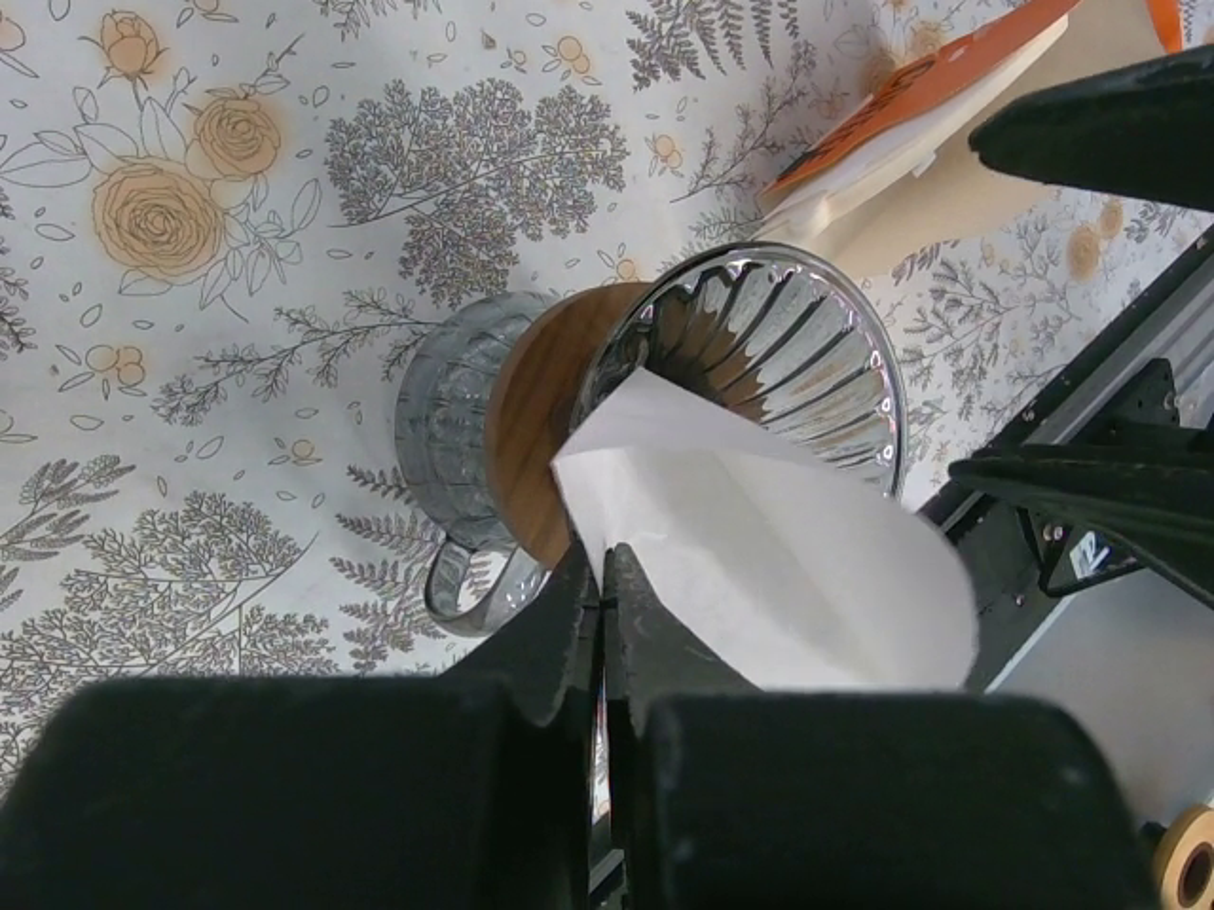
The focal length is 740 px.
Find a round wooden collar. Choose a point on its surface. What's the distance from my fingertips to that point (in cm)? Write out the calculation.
Where the fingertips would meet: pixel (600, 558), depth ~ 14.9 cm
Round wooden collar: pixel (537, 383), depth ~ 21.8 cm
Ahead = object depth - fingertip depth = 21.8 - 14.9 = 6.9 cm
Right of the fingertips ~ -1.9 cm
Down from the fingertips ~ -4.2 cm
Straight-line distance = sqrt(ahead**2 + right**2 + down**2) = sqrt(6.9**2 + (-1.9)**2 + (-4.2)**2) = 8.3 cm
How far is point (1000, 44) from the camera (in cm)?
31.5
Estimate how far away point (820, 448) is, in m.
0.23
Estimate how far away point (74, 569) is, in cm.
25.6
